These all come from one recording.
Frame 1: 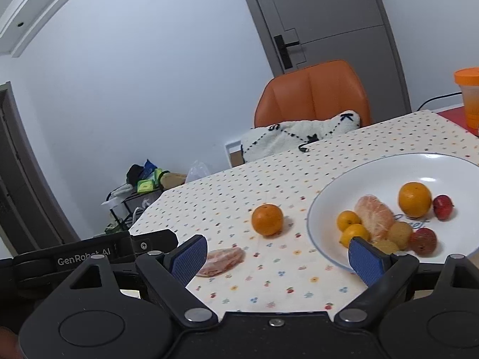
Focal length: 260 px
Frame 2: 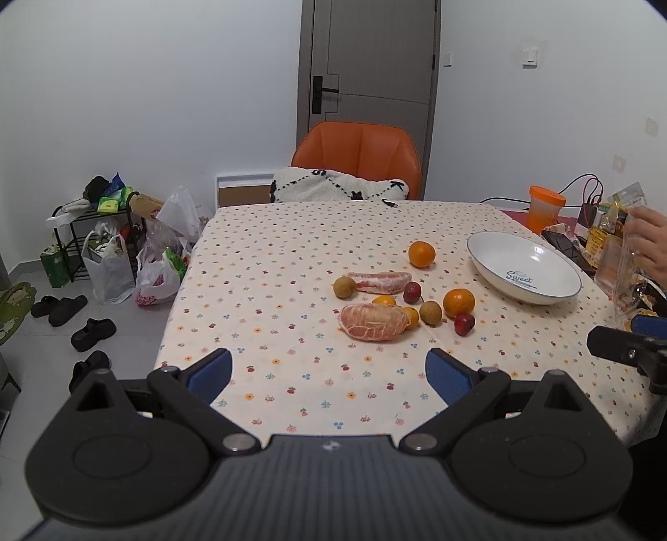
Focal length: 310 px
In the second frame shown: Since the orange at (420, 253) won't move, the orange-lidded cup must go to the left in the image to meet it.
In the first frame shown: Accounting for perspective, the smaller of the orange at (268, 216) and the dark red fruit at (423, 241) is the dark red fruit.
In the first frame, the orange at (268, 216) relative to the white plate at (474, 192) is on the left.
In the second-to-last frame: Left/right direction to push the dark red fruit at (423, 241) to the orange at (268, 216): left.
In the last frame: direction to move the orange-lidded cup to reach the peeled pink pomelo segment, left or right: left
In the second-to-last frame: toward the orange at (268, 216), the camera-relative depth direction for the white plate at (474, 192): farther
